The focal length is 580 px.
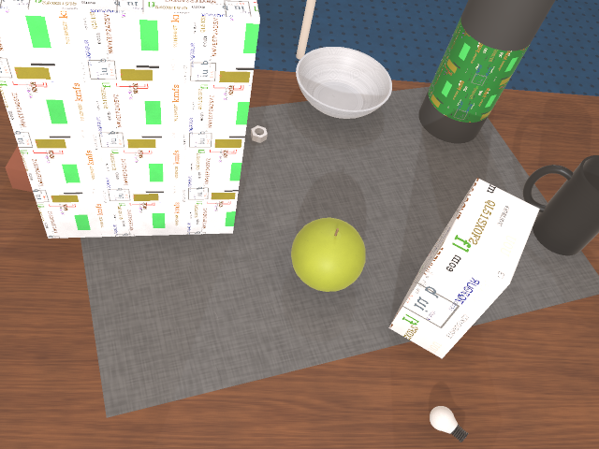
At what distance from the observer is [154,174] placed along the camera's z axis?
56.1 cm

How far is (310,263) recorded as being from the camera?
0.59m

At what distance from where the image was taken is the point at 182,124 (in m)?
0.51

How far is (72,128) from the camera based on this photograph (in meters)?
0.50

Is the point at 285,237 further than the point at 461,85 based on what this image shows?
No

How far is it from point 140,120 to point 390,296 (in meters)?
0.33

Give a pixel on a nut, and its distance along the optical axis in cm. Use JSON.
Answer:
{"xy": [258, 137], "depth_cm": 74.5}

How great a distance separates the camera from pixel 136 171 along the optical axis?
1.815 ft

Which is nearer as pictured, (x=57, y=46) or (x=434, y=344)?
(x=57, y=46)

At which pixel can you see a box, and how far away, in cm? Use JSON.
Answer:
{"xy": [465, 267], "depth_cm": 50.3}

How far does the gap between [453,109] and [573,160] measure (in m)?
0.20

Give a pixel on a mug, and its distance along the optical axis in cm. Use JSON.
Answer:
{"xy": [580, 202], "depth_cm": 66.1}

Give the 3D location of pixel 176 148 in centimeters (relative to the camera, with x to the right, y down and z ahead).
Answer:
(-11.4, -7.1, 53.6)

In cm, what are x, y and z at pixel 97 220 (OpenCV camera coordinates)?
(-21.3, -0.4, 60.5)

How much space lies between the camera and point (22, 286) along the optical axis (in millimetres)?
581

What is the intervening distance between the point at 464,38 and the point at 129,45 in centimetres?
43.0

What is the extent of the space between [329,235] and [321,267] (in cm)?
3.4

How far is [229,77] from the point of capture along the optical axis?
1.568ft

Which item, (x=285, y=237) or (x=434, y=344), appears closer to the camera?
(x=434, y=344)

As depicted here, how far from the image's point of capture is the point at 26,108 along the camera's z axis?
0.47 meters
